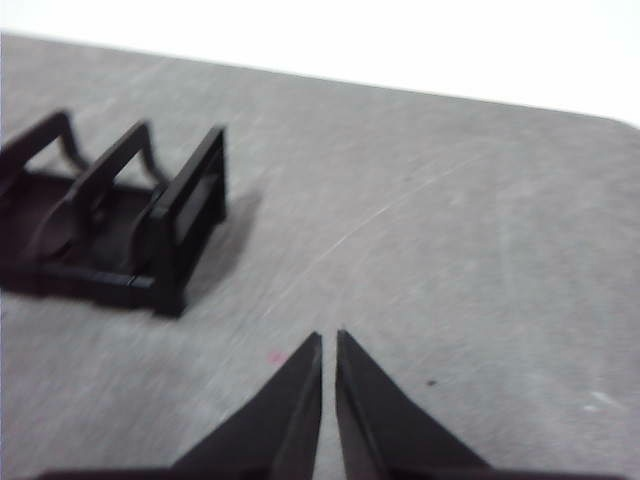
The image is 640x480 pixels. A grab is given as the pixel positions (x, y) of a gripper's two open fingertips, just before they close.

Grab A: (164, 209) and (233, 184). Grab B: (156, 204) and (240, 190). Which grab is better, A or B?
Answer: B

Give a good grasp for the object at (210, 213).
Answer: [[160, 190], [240, 201]]

